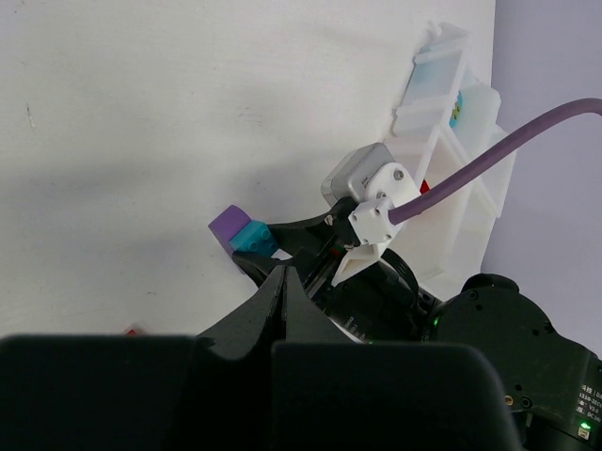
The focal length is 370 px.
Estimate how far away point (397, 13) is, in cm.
47.4
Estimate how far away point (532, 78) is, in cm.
65.8
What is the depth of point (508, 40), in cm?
67.3
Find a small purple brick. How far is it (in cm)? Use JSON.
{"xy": [232, 220], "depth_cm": 33.4}
